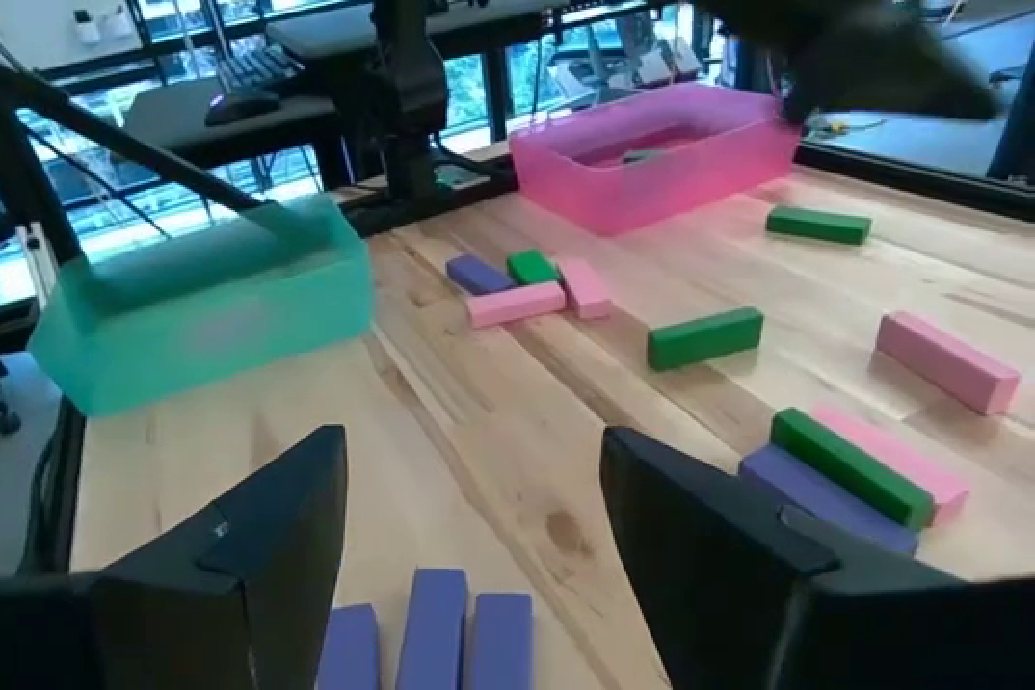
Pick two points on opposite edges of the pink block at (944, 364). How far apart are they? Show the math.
Actual span ~ 2.6 cm
Endpoints: (935, 382), (958, 340)
Apparent span = sqrt((958 - 935)**2 + (382 - 340)**2) = 48 px
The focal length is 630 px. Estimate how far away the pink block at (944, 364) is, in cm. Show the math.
Distance from the camera = focal length * actual span / apparent span = 630 * 2.6 / 48 = 34.1 cm
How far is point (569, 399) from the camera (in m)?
0.401
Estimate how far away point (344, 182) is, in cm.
106.2
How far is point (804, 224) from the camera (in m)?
0.522
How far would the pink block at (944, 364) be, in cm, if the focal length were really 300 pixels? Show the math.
Distance from the camera = focal length * actual span / apparent span = 300 * 2.6 / 48 = 16.2 cm
